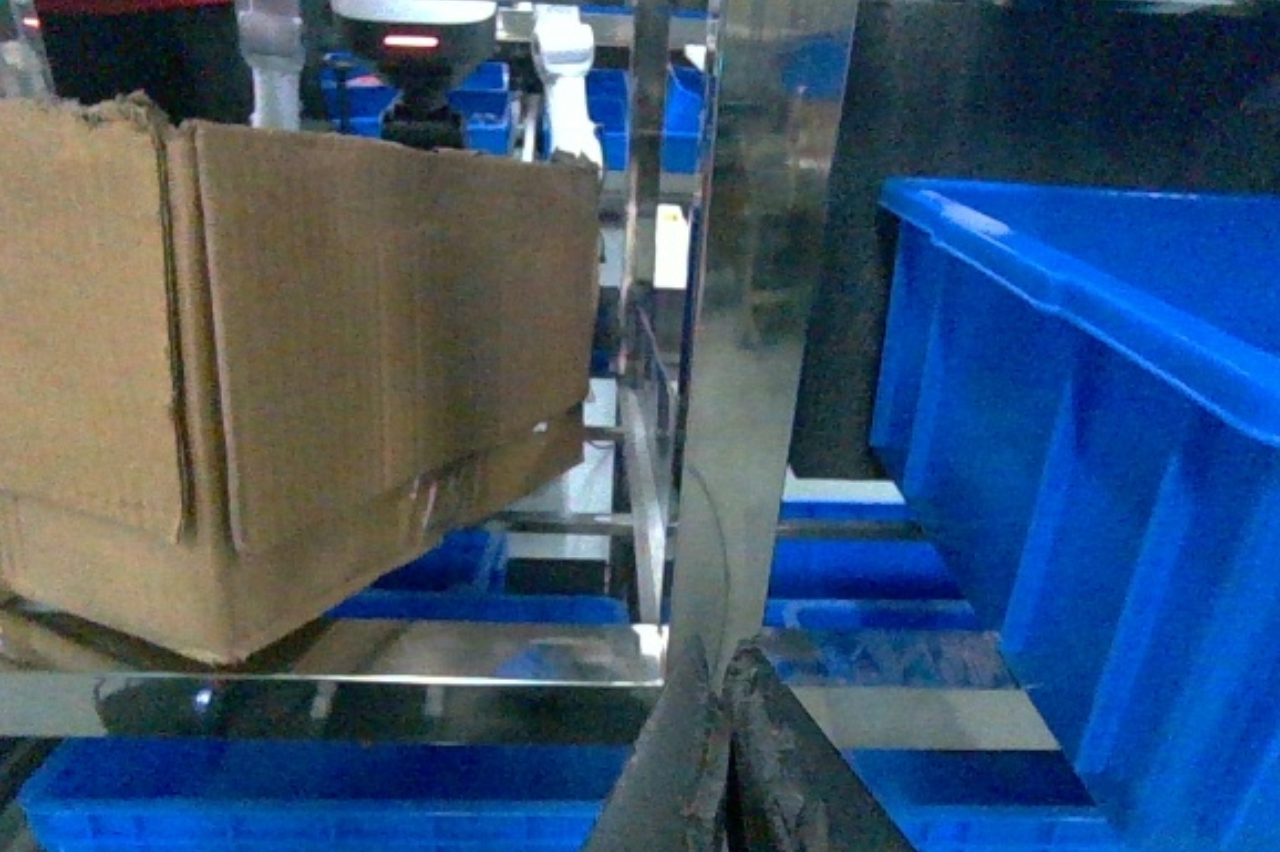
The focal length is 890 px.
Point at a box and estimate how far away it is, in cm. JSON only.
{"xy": [229, 364], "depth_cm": 29.6}
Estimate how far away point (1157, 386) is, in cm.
27.9
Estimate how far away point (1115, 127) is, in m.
0.551
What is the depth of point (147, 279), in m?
0.285
